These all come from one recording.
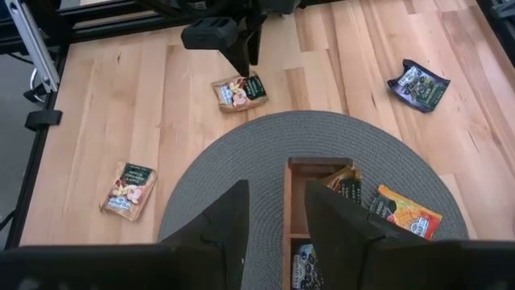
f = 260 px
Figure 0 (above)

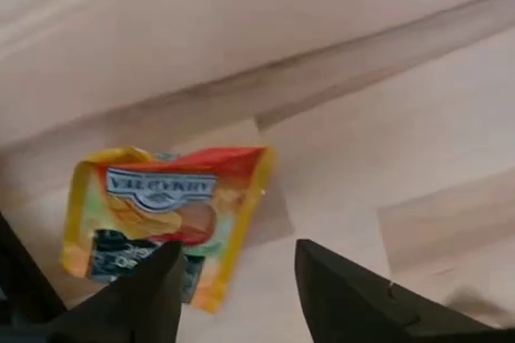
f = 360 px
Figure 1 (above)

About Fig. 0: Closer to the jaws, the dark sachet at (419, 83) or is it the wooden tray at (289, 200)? the wooden tray
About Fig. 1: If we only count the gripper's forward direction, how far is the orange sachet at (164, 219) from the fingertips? approx. 0.017 meters
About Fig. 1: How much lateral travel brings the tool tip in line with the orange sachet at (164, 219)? 0.025 meters left
